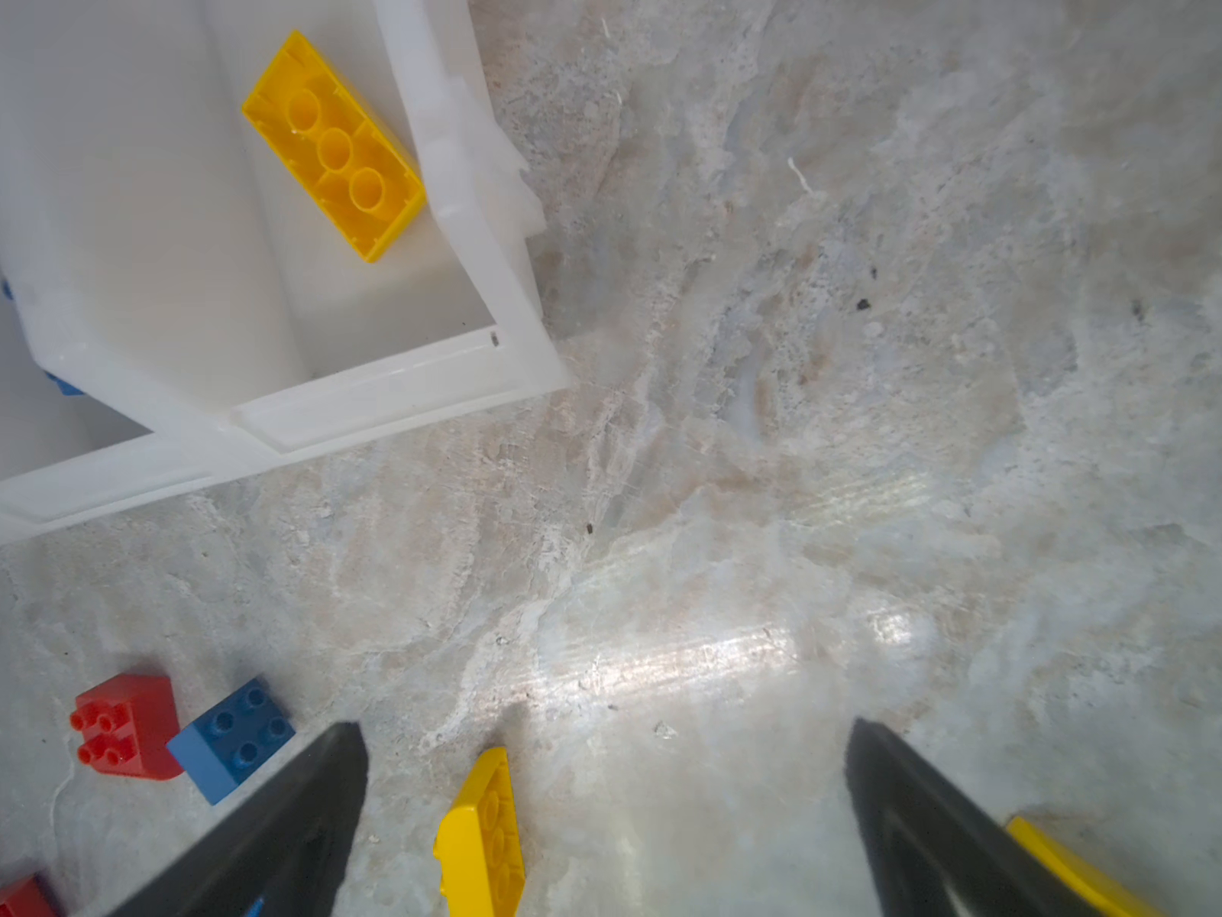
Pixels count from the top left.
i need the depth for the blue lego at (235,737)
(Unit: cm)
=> 22.3
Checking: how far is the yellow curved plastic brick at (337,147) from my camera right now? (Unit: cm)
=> 17.2
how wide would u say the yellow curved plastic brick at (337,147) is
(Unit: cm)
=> 3.3
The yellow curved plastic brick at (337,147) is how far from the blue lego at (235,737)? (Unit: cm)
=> 22.8
